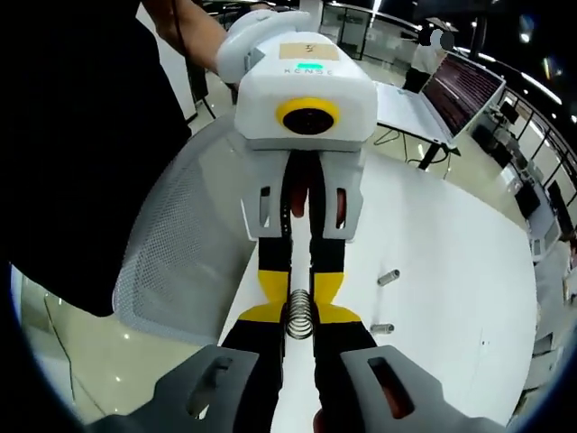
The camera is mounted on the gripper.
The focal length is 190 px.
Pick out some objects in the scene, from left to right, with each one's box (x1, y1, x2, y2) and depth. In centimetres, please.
1. small metal cylinder: [371, 324, 395, 334]; 23.8 cm
2. white desk: [374, 81, 456, 170]; 38.5 cm
3. small metal cylinder: [377, 269, 400, 287]; 25.5 cm

